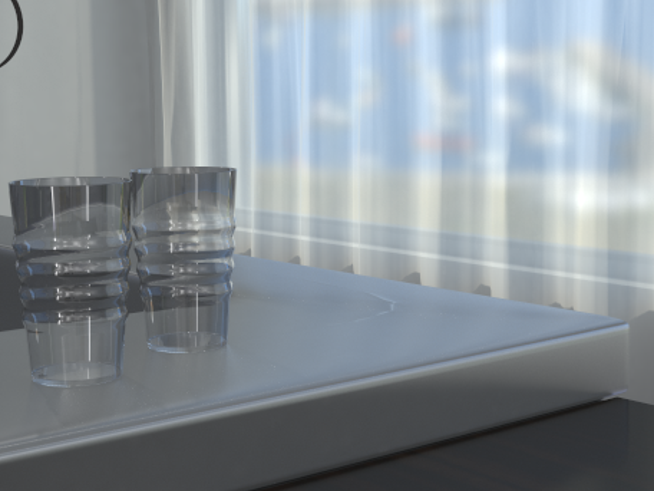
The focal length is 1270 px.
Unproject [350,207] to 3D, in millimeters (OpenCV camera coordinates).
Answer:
(85, -135, 4528)

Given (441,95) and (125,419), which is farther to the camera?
(441,95)

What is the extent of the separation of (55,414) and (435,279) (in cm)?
347

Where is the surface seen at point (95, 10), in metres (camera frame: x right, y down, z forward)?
(-0.98, -0.99, 5.38)

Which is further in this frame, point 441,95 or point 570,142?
point 441,95

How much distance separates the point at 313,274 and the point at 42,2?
4328 mm

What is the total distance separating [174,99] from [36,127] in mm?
576

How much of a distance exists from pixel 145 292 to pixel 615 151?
287cm

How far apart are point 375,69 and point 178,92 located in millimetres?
1244

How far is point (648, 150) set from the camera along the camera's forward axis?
3513 mm

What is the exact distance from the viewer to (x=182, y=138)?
17.3 feet

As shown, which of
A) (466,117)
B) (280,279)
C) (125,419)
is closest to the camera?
(125,419)

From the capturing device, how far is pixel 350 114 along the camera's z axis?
14.7 feet

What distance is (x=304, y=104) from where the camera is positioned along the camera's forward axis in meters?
4.59

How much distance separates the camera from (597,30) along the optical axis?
3.54m

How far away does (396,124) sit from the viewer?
427 centimetres

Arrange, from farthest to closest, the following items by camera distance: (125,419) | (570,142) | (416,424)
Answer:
1. (570,142)
2. (416,424)
3. (125,419)

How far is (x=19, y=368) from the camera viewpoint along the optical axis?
2.62ft

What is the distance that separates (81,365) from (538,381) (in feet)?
1.05

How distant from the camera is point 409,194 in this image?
14.1 feet

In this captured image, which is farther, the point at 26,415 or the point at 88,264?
the point at 88,264

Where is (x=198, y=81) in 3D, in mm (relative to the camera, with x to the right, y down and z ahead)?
(-522, -668, 5185)

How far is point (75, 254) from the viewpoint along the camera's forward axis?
2.39ft
